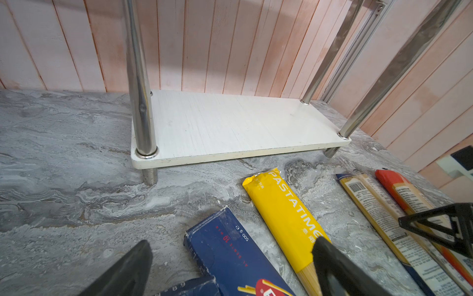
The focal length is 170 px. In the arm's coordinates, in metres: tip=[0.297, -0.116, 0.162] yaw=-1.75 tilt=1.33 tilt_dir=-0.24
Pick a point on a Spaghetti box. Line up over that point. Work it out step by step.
Spaghetti box: pixel (229, 257)
Going straight down, the gripper lands at: (210, 289)
Gap right in the picture ≈ 0.024 m
Gap up in the picture ≈ 0.036 m
Picture right, in the arm's axes = (cos(yaw), sin(yaw)) = (cos(-1.75), sin(-1.75)) = (-0.178, -0.984)
Picture up, in the arm's axes = (-sin(yaw), cos(yaw)) = (0.984, -0.178)
Move = gap right * picture right + gap up * picture up = 0.024 * (-0.178, -0.984) + 0.036 * (0.984, -0.178) = (0.031, -0.030) m
Goal = tip + move = (0.297, -0.116) + (0.031, -0.030) = (0.328, -0.146) m
Length of the move = sqrt(0.031^2 + (-0.030)^2) = 0.043 m
Lined up before moving (within 0.02 m)? 0.043 >= 0.02, so no
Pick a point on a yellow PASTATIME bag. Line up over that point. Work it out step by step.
Yellow PASTATIME bag: pixel (294, 227)
Going straight down, the gripper lands at: (210, 289)
Gap right in the picture ≈ 0.131 m
Gap up in the picture ≈ 0.085 m
Picture right, in the arm's axes = (cos(yaw), sin(yaw)) = (cos(-1.75), sin(-1.75)) = (-0.178, -0.984)
Picture up, in the arm's axes = (-sin(yaw), cos(yaw)) = (0.984, -0.178)
Move = gap right * picture right + gap up * picture up = 0.131 * (-0.178, -0.984) + 0.085 * (0.984, -0.178) = (0.060, -0.144) m
Goal = tip + move = (0.297, -0.116) + (0.060, -0.144) = (0.357, -0.260) m
Length of the move = sqrt(0.060^2 + (-0.144)^2) = 0.156 m
Lined up before moving (within 0.02 m)? 0.156 >= 0.02, so no
